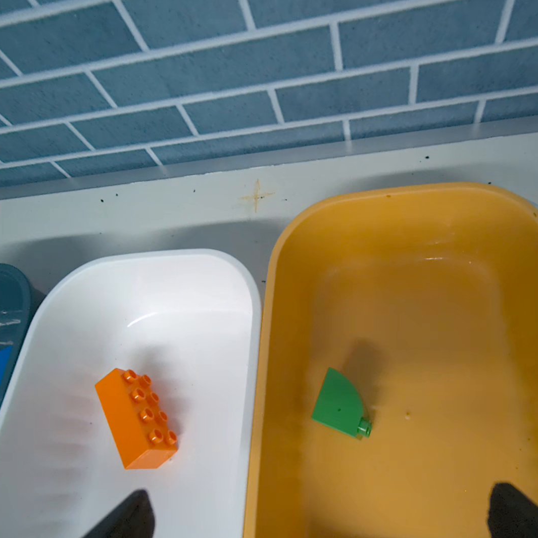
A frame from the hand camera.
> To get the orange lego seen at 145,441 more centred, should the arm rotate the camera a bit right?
No
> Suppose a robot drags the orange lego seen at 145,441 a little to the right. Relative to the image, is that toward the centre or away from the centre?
Toward the centre
